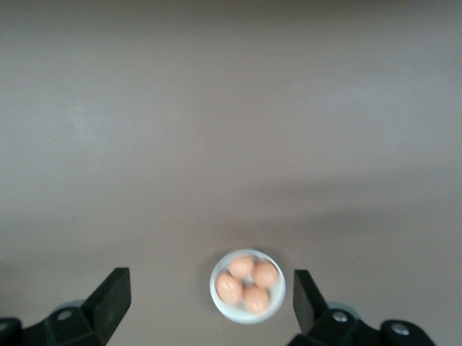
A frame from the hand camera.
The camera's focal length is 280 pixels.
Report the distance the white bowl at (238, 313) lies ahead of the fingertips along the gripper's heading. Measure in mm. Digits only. 269
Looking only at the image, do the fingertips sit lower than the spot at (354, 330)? no
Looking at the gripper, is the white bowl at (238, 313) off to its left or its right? right
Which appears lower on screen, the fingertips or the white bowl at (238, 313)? the white bowl at (238, 313)
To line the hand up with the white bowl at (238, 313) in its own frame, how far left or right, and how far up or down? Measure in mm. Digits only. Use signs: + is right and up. (23, -202)
